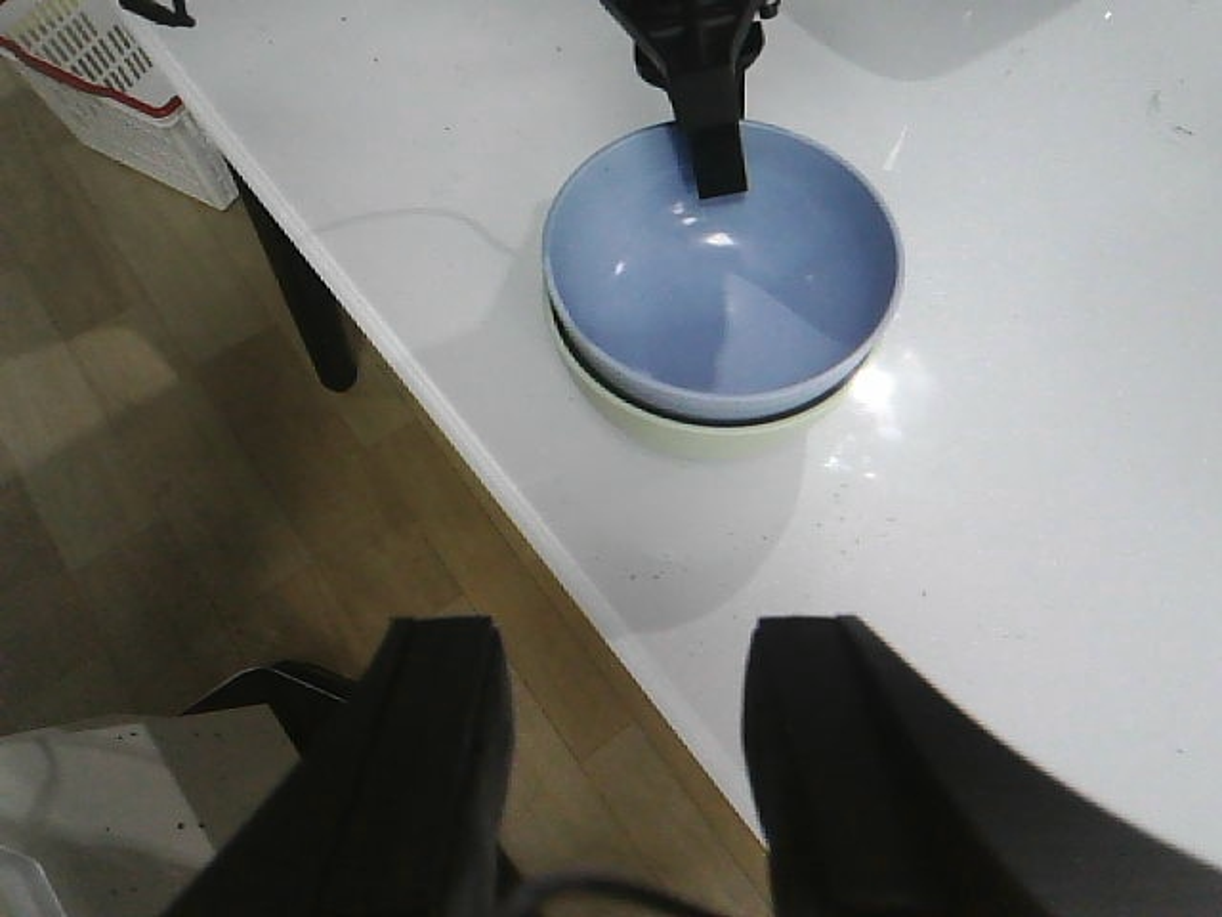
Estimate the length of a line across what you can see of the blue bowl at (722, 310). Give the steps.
True size ≈ 13.1 cm
Edges: (545, 273), (898, 273)
Size in the image = 898 - 545 = 353 px
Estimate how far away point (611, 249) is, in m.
0.39
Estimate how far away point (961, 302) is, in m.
0.44
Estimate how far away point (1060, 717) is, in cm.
35.7
